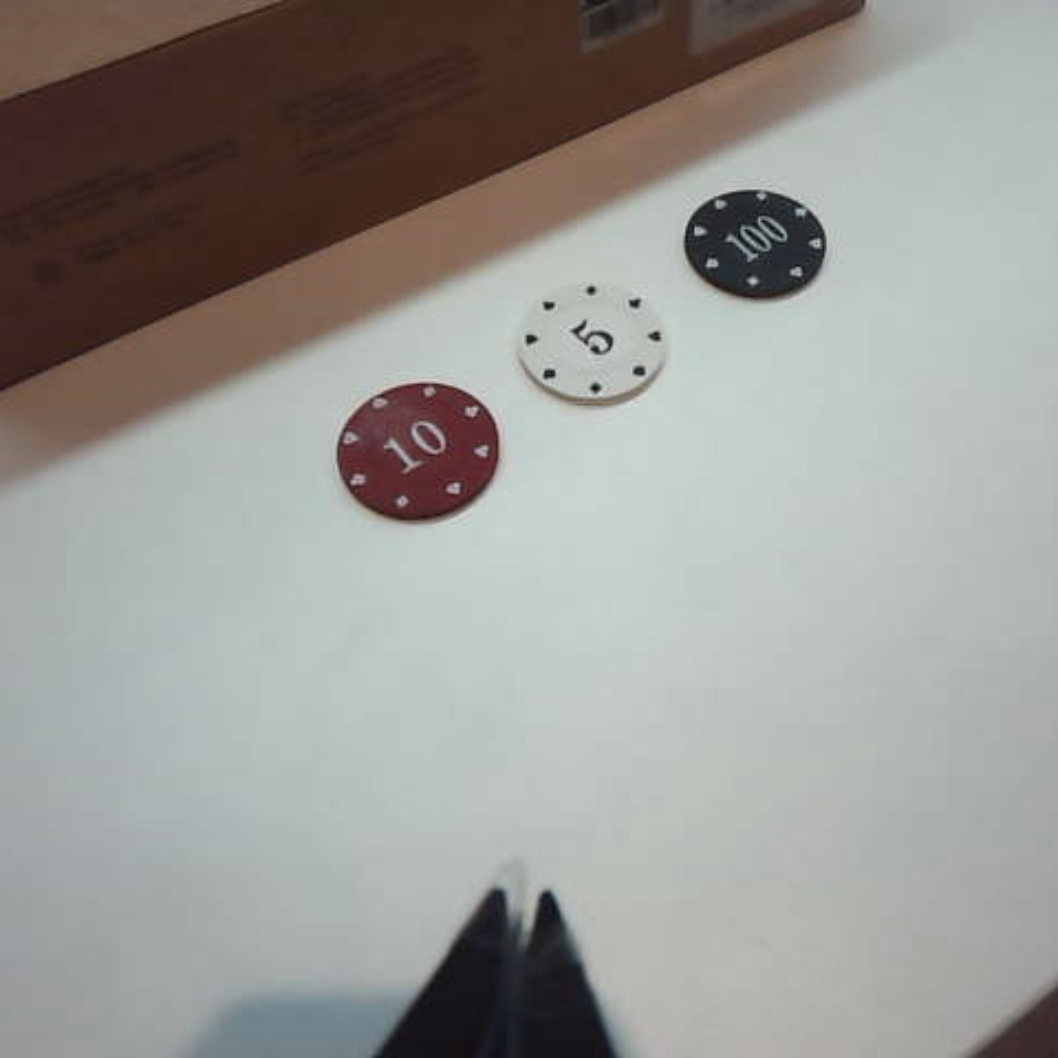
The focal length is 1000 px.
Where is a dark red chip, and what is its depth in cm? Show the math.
Position in the image: (415, 452)
Edge pixels: (338, 451), (497, 451)
Span in the image = 497 - 338 = 159 px
Physical span ≈ 3.8 cm
Distance = focal length × physical span / span in the image = 1000 × 3.8 / 159 = 23.9 cm
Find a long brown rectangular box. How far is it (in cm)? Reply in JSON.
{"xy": [82, 208], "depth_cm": 23.2}
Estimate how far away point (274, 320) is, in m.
0.26
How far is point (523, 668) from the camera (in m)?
0.22
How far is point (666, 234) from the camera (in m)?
0.28
